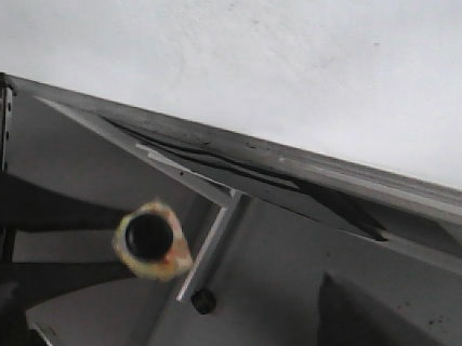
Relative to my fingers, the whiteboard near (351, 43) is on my right.
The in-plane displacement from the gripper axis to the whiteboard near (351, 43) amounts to 8.8 cm right and 4.0 cm up.
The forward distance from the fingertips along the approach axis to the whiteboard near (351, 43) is 15.8 cm.
